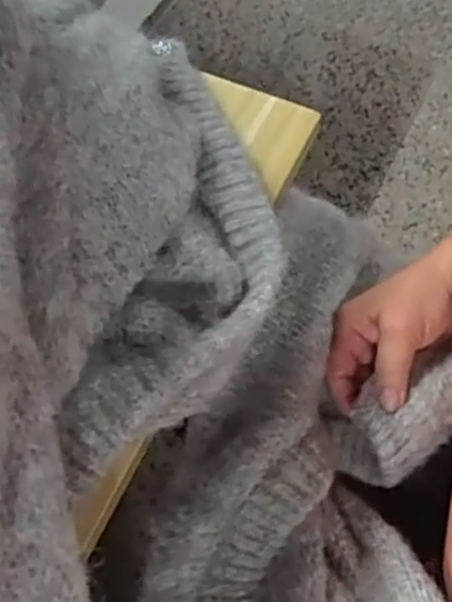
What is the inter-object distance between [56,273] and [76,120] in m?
0.075

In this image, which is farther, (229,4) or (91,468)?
(229,4)

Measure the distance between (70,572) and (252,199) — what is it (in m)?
0.200

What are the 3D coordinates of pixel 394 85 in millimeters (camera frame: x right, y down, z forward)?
(351, -451, 1347)

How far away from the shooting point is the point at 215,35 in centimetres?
140.0

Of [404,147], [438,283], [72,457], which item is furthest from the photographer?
[404,147]

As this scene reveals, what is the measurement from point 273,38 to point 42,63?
1176 mm

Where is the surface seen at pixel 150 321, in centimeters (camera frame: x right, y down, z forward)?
(-3.7, 0.9, 34.9)

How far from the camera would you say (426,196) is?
1.223m

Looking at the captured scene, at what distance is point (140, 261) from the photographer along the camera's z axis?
0.336 metres

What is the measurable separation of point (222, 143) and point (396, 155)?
0.953 meters

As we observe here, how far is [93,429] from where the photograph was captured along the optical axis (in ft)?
1.010

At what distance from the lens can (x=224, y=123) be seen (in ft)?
1.324

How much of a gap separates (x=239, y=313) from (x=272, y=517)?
12.4 centimetres

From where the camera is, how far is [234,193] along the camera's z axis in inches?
14.75

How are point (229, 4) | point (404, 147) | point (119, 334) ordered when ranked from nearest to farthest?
point (119, 334) < point (404, 147) < point (229, 4)

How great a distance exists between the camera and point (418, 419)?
400mm

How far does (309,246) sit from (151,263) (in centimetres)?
14.9

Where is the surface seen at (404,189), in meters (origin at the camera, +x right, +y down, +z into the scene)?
(0.335, -0.211, 1.231)

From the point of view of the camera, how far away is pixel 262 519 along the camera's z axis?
1.250 feet

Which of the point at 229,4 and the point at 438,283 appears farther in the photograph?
the point at 229,4

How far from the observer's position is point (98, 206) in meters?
0.328

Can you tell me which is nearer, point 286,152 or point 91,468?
point 91,468
